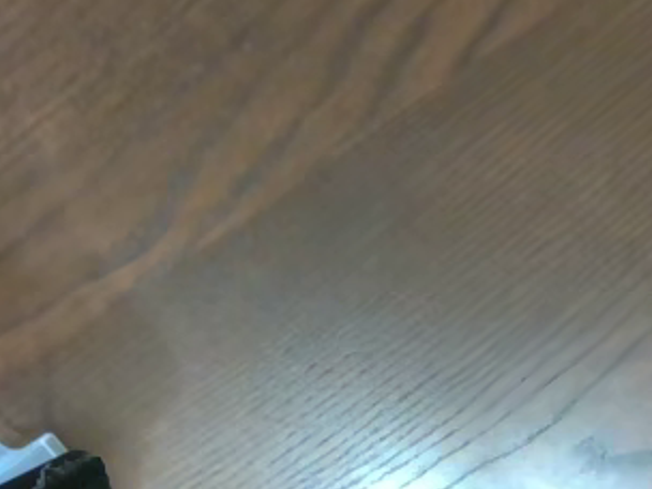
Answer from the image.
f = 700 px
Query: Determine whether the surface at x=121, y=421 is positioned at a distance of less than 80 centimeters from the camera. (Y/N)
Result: Y
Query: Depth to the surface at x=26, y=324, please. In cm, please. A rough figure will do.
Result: 35 centimeters
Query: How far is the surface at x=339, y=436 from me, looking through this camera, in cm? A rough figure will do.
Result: 34 centimeters
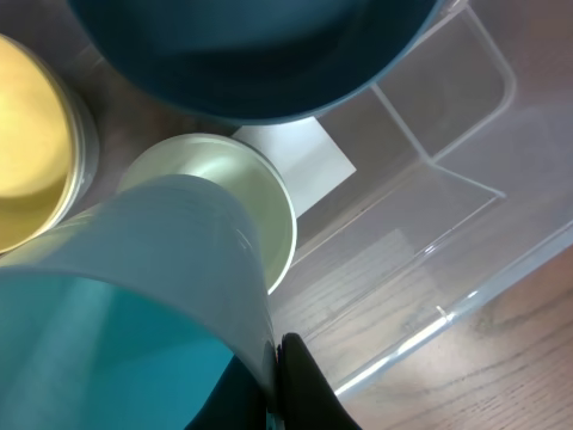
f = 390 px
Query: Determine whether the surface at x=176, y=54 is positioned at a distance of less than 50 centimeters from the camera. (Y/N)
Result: Y
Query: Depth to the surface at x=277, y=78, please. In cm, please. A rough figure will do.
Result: 21 centimeters
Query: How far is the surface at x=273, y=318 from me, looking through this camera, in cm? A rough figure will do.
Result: 28 centimeters
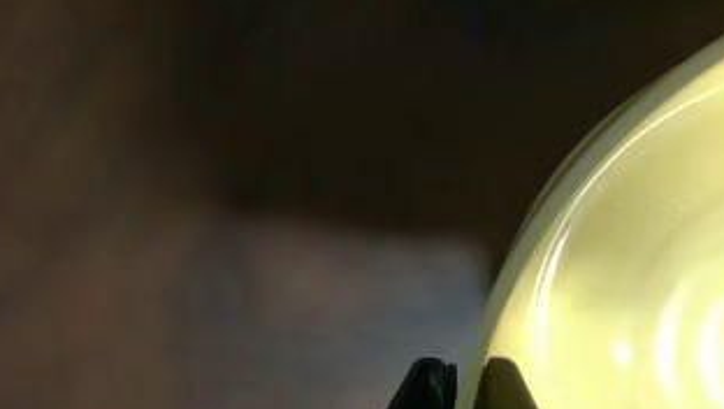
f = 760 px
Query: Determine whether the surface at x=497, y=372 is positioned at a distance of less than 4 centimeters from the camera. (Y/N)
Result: N
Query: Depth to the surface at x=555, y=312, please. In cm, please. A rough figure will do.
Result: 11 centimeters
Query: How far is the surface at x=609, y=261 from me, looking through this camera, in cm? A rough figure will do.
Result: 11 centimeters
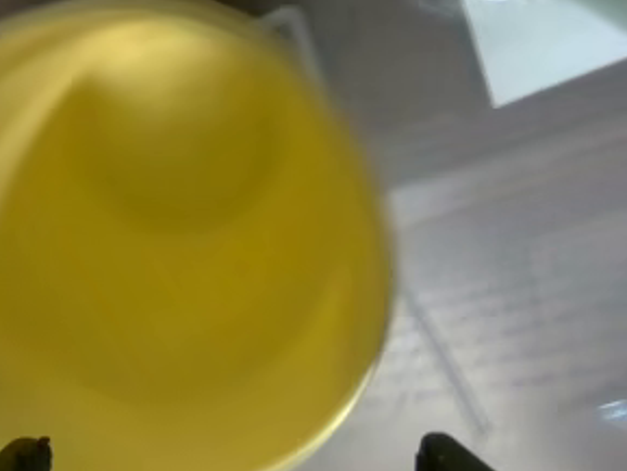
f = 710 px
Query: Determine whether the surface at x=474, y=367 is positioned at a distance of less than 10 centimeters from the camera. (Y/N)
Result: N
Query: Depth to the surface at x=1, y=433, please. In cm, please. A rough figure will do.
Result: 11 centimeters
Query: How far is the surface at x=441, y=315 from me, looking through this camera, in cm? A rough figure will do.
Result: 23 centimeters
